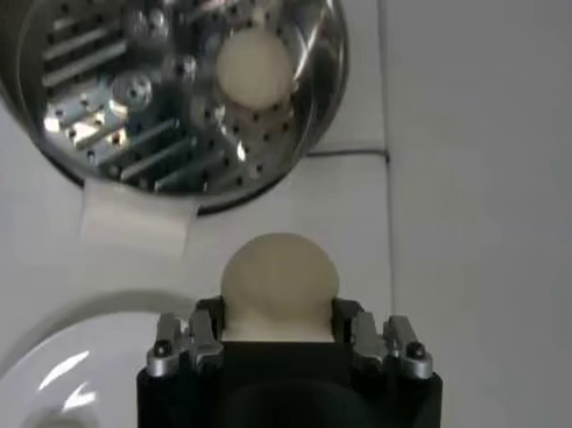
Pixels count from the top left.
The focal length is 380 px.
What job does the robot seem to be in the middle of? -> Moving round buns, one by one
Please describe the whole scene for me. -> A black gripper with metal joints holds a pale, round bun-like item above a white surface. At the upper left is a shiny metal steamer with holes and slots, with another pale round item in it. Part of a white plate shows at the lower left, and the picture is a bit blurry.
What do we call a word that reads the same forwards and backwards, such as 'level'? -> A word that reads the same in both directions is called a palindrome.
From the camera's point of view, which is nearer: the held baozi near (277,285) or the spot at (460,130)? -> The held baozi near (277,285).
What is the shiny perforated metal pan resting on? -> A white surface
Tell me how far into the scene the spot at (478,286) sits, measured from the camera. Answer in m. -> 0.594 m.
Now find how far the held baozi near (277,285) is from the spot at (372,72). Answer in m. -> 0.510 m.
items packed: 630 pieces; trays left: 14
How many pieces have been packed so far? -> So far, 630 pieces have been packed.
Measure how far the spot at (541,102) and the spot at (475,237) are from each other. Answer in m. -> 0.304 m.
